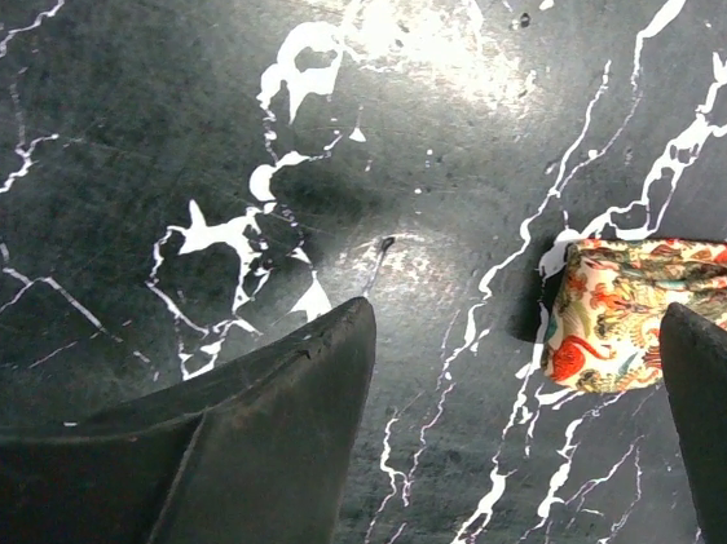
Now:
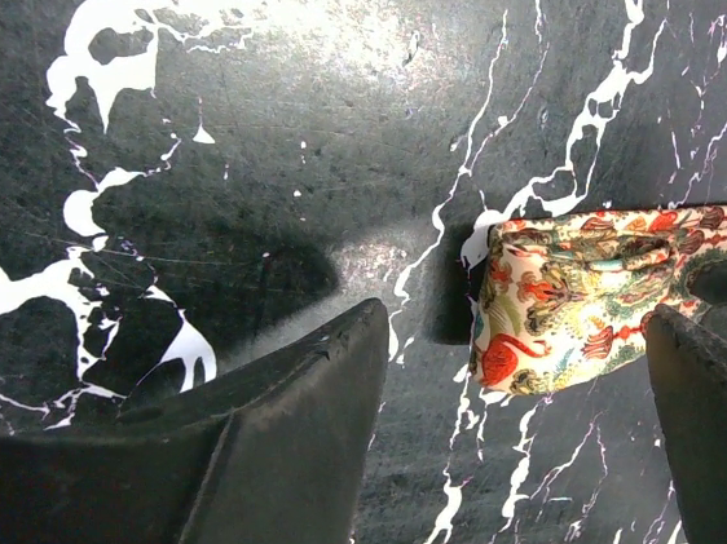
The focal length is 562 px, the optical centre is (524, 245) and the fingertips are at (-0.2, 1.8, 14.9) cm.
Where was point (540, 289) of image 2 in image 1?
[610, 299]
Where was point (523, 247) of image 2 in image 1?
[598, 261]
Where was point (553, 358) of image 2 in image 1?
[616, 362]
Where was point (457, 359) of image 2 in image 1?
[521, 357]
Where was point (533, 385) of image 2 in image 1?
[596, 384]
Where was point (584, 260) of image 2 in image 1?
[651, 278]
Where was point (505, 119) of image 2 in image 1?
[594, 153]
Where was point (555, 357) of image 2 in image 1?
[618, 361]
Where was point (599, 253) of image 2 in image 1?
[666, 275]
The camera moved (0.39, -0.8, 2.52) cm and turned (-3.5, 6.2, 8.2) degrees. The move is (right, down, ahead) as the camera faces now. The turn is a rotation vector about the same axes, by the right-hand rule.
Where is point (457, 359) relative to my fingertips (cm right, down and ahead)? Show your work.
Match in image 1: (521, 357)
Lens distortion: small
With the camera's turn undone = (521, 357) rotated by (3.5, -6.2, -8.2) degrees = (474, 326)
Shift in y = 326 - 359 = -33 px
Pixels from centre = 326 - 245 = 81 px
Depth = (focal length × move down - pixels from centre × move ahead) / shift = (562 × (-0.8) - 81 × 2.52) / (-33) = (-449.6 - 204.12) / (-33) = -653.72 / (-33) = 19.8 cm
Right of the camera = (x - centre x) × depth / focal length = (457 - 524) × 19.8 / 562 = -2.4 cm
Down from the camera = (y - centre y) × depth / focal length = (359 - 245) × 19.8 / 562 = 4.0 cm
From the fingertips = (right, down, depth) - fingertips = (-2.4, 4.0, 19.8) - (-0.2, 1.8, 14.9) = (-2.2, 2.2, 4.9) cm
Between the fingers? no
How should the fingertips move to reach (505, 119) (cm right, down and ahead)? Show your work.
Match in image 1: (594, 153)
Lens distortion: small, but the point shifts too little to triangulate reliably
Estimated depth ≈ 17.4 cm
Right of the camera = (x - centre x) × depth / focal length = (505 - 524) × 17.4 / 562 = -0.6 cm
Down from the camera = (y - centre y) × depth / focal length = (119 - 245) × 17.4 / 562 = -3.9 cm
From the fingertips = (right, down, depth) - fingertips = (-0.6, -3.9, 17.4) - (-0.2, 1.8, 14.9) = (-0.4, -5.7, 2.5) cm
Between the fingers? no
